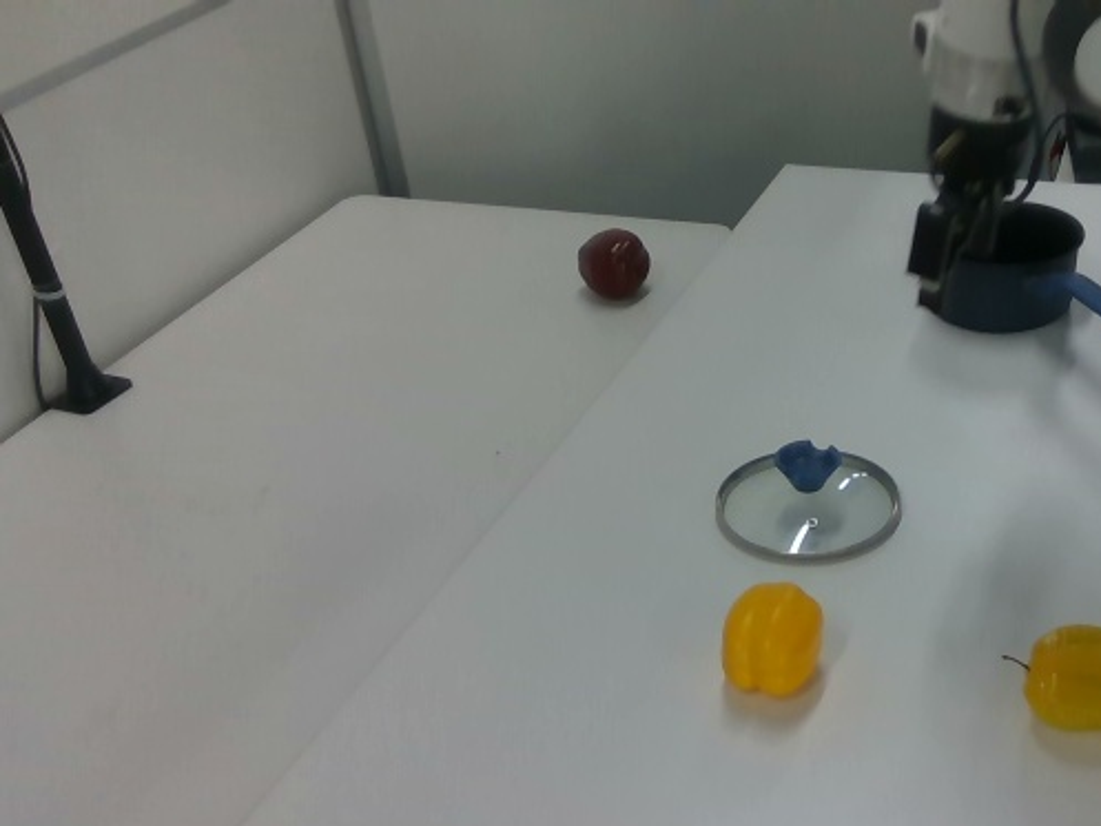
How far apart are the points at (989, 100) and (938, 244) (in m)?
0.112
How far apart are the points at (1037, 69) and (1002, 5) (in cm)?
6.0
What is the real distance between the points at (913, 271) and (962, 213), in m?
0.056
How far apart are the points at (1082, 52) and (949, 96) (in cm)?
15.4
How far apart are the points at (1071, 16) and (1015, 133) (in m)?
0.164
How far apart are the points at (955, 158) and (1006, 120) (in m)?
0.044
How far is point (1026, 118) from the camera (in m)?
0.983
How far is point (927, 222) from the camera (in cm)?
100.9
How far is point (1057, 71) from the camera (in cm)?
84.8
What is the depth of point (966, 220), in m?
1.036
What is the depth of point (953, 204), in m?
1.019
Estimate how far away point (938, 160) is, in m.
1.011
